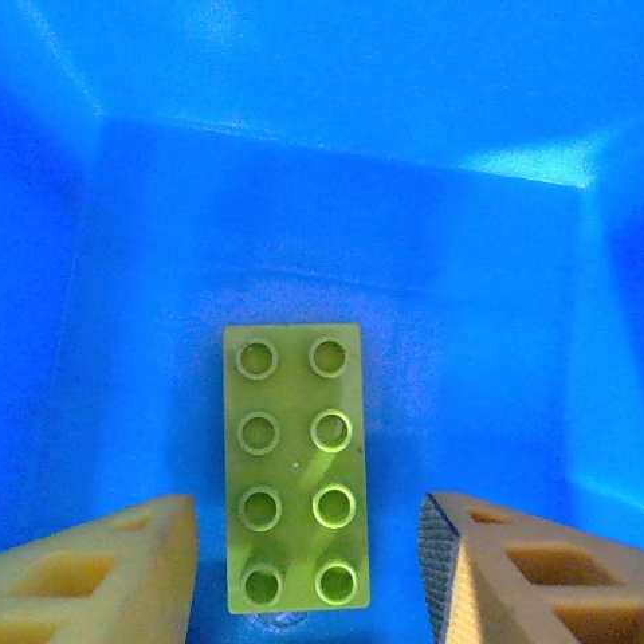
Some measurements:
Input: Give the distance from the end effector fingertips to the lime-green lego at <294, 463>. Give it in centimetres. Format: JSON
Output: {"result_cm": 2.2}
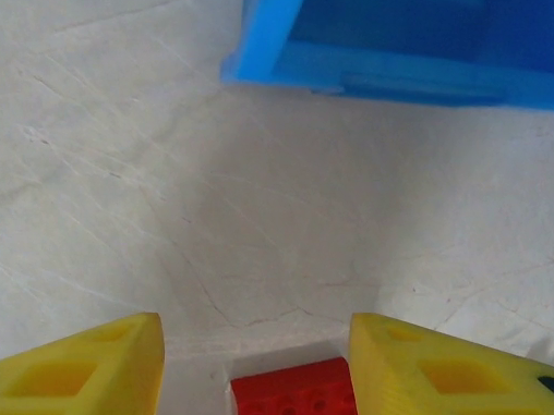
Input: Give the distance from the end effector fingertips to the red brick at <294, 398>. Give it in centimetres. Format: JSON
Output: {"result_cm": 14.0}
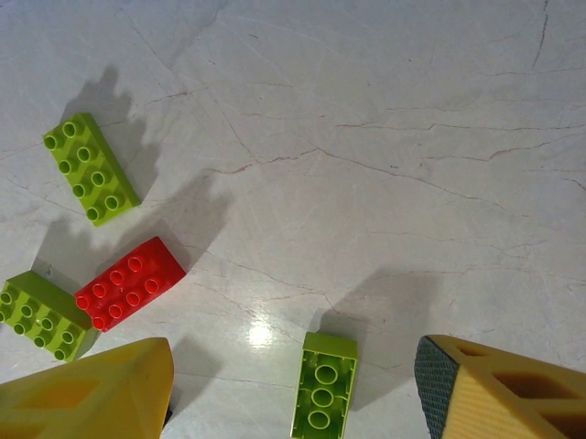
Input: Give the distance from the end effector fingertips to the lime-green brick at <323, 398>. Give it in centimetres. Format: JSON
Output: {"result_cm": 14.3}
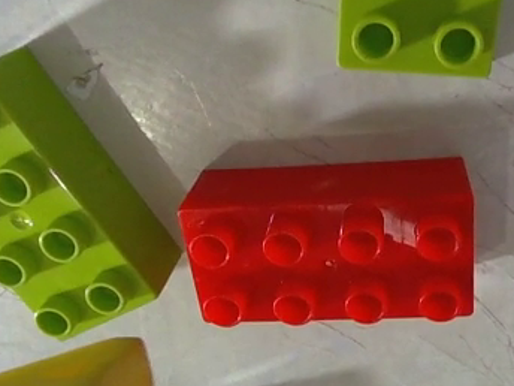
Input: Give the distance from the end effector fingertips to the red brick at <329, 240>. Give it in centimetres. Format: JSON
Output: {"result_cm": 3.6}
